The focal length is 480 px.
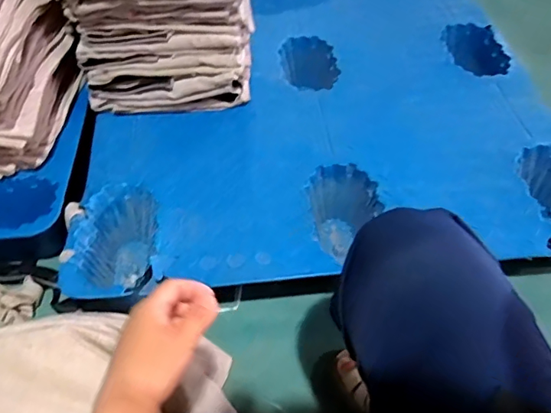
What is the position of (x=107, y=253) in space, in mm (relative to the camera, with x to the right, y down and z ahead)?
(-323, 90, 925)

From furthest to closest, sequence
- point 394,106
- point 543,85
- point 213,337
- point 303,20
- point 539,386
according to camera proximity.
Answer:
point 543,85
point 303,20
point 394,106
point 213,337
point 539,386

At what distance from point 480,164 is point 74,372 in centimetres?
78.5

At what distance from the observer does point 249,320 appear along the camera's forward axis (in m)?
0.90

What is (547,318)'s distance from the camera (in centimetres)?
88.4

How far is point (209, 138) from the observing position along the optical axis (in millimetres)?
1026

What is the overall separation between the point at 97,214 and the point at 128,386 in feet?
2.08

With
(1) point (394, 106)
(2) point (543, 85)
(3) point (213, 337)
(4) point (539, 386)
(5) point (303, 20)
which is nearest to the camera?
(4) point (539, 386)

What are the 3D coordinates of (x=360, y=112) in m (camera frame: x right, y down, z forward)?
(0.183, -0.204, 1.052)

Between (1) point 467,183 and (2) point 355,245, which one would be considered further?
(1) point 467,183

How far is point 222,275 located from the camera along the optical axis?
805 mm

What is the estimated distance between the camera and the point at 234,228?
2.841 feet

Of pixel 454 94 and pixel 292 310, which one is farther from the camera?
pixel 454 94

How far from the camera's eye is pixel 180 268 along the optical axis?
2.666 feet

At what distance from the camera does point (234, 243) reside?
0.84 meters

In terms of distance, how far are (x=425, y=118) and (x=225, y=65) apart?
0.43m

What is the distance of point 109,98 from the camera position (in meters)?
1.02

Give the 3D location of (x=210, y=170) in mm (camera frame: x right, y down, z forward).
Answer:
(-131, -71, 962)

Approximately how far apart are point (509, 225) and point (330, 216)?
34.7cm

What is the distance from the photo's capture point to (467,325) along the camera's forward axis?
468 millimetres

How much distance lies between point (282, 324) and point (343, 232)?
0.23 m

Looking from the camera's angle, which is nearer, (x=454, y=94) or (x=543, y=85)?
(x=454, y=94)

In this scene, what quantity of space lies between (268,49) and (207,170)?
1.398 ft
